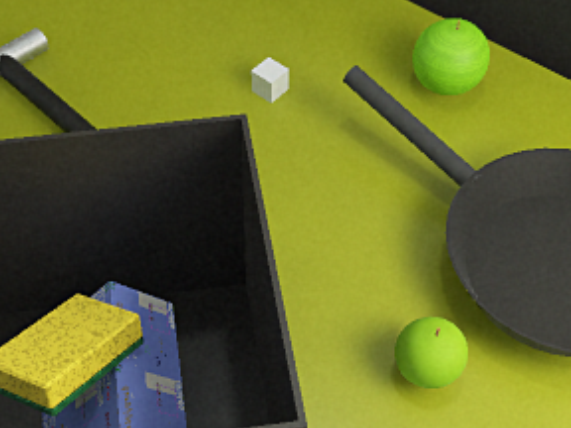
Input: distance from camera to the block at 270,80?
Output: Relative to the camera, the block at 270,80 sits at a depth of 38.2 inches.
Input: Give the depth of the point at 110,236 relative to the camera.
Output: Along the camera's viewing axis, the point at 110,236 is 29.3 inches out.
Input: Can you tell how far the point at 0,264 is from the camera?
Output: Seen from the camera, the point at 0,264 lies at a depth of 29.5 inches.
Input: Can you tell how far the pan at 564,242 is from the camera?
Output: The pan at 564,242 appears at a camera distance of 34.3 inches.
Input: What's the camera depth reading for the sponge at 64,353?
Output: The depth of the sponge at 64,353 is 24.1 inches.
Input: depth from camera for the point at 468,415
Output: The point at 468,415 lies at roughly 29.6 inches from the camera.
Input: Can you tell if the point at 219,393 is closer to the camera than the point at 92,113?
Output: Yes.
